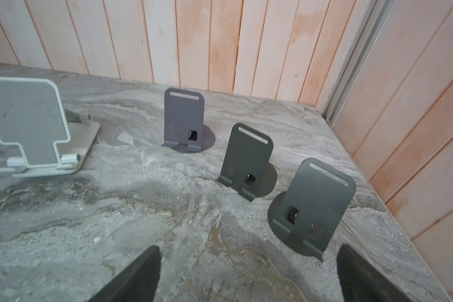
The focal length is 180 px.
Query: What distance along the pointing axis separates the jaws from the white phone stand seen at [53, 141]?
Result: 13.8 centimeters
Query: Can you see if the white phone stand is left of the fingertips?
Result: yes
